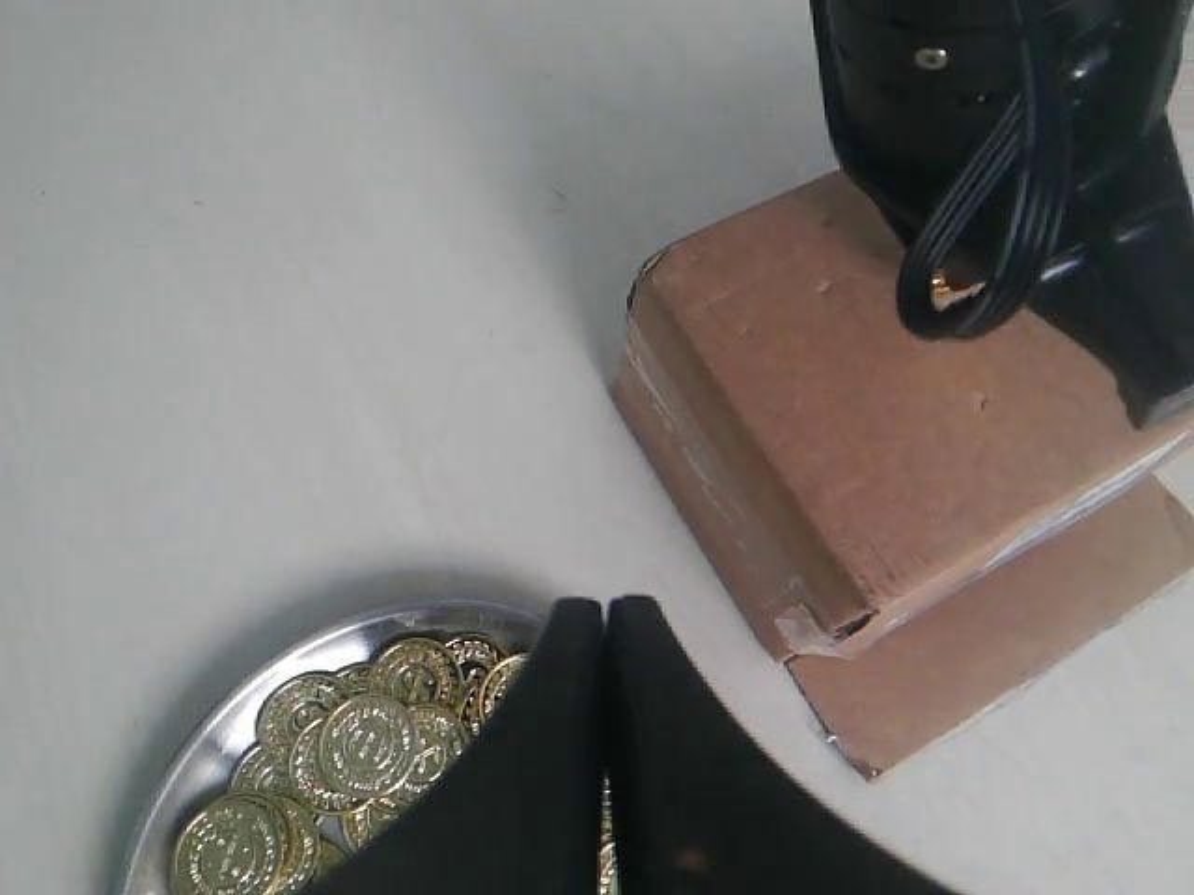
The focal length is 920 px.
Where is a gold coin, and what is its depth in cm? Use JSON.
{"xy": [416, 672], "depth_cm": 33.8}
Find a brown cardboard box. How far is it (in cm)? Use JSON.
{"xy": [855, 467], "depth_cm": 28.1}
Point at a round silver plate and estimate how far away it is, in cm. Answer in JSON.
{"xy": [200, 772], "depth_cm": 31.8}
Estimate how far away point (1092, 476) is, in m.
0.289
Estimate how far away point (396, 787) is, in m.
0.324
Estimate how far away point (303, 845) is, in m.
0.314
